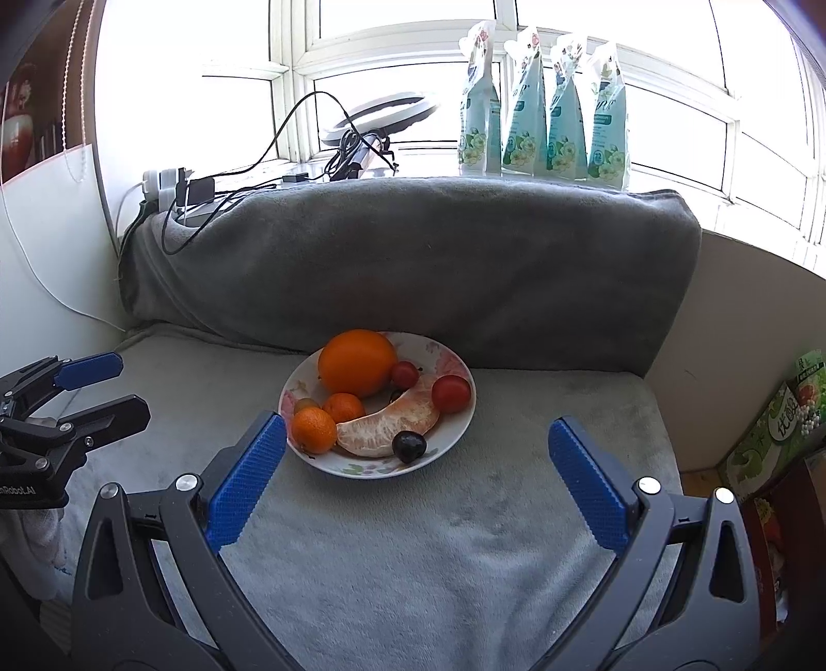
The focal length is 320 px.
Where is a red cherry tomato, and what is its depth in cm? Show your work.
Location: (451, 390)
Endpoints: (431, 394), (471, 394)
Apparent span = 471 - 431 = 40 px
Real span: about 3.3 cm
Depth = focal length * real span / apparent span = 320 * 3.3 / 40 = 26.4 cm
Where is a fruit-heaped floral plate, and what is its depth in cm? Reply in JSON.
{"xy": [431, 357], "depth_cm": 32.4}
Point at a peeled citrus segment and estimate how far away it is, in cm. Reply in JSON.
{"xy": [365, 436], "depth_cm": 23.8}
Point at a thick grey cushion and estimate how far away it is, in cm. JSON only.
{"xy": [531, 275], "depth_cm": 26.9}
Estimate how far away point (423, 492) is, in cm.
22.5
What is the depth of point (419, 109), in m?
0.456
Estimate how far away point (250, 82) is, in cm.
67.8
